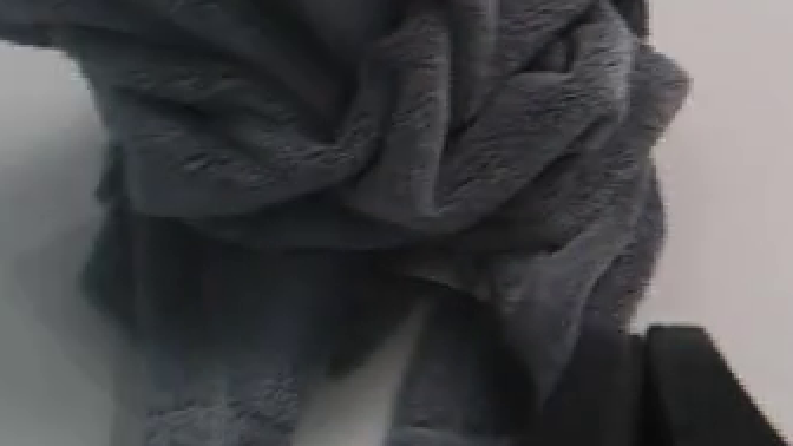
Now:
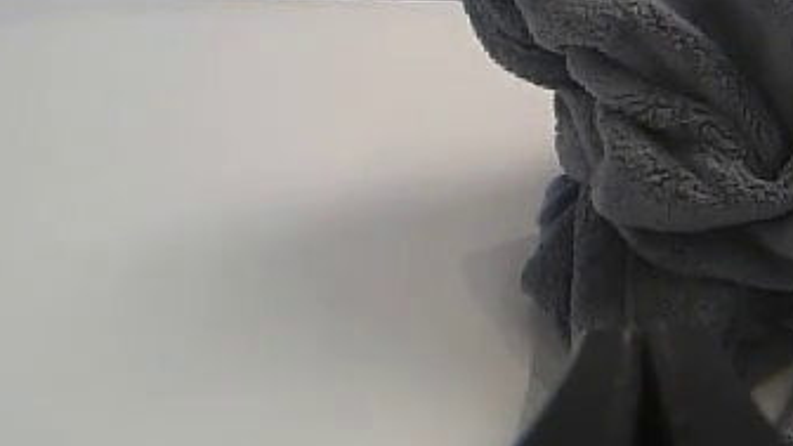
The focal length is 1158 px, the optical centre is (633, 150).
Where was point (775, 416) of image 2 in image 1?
[400, 381]
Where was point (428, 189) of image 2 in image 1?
out of view
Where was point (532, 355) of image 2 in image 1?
[111, 373]
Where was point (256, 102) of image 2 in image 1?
out of view
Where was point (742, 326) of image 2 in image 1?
[342, 296]
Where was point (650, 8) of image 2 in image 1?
out of view
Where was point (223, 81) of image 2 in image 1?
out of view
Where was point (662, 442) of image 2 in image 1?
on the gripper
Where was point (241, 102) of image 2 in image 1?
out of view
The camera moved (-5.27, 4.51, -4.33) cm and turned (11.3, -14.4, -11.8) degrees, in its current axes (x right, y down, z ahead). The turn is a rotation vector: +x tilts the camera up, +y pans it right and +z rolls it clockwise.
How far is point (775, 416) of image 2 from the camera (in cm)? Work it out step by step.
In image 1: (400, 381)
Lens distortion: small
Without the rotation = (400, 381) rotated by (-11.3, 14.4, 11.8) degrees = (621, 597)
Shift in y = 597 - 416 = 181 px
Pixels from centre = 597 - 150 = 447 px
Depth = (focal length * move down - pixels from centre * move ahead) / shift = (1158 * 4.51 - 447 * (-4.33)) / 181 = (5222.58 - (-1935.51)) / 181 = 7158.09 / 181 = 39.5 cm
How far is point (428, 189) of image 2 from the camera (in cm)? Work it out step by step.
In image 1: out of view, so can't triangulate
Estimated depth: about 52.8 cm
